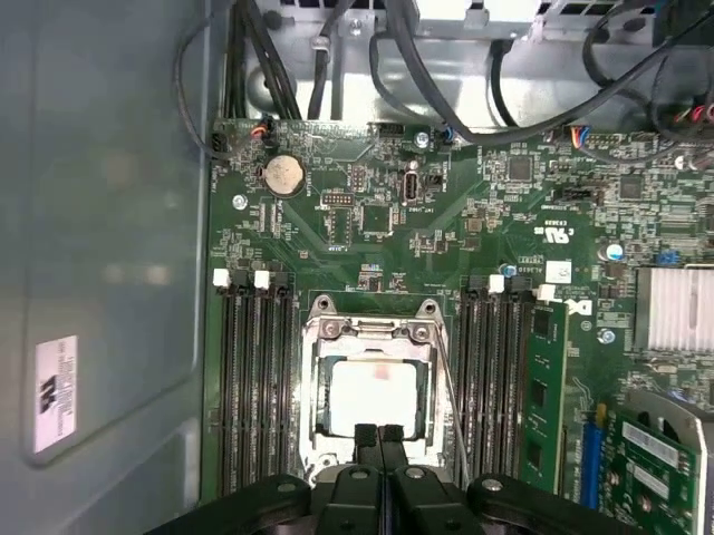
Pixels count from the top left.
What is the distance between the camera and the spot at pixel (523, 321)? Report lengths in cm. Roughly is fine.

It's 23 cm away.

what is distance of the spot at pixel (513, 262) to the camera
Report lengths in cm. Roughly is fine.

About 23 cm from the camera.

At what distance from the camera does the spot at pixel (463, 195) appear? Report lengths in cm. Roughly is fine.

It's about 23 cm away.

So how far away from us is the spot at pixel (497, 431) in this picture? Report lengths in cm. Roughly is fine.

Around 23 cm.

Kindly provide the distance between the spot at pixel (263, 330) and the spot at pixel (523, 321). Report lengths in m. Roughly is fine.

About 0.13 m.

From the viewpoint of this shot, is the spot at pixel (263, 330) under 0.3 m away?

Yes

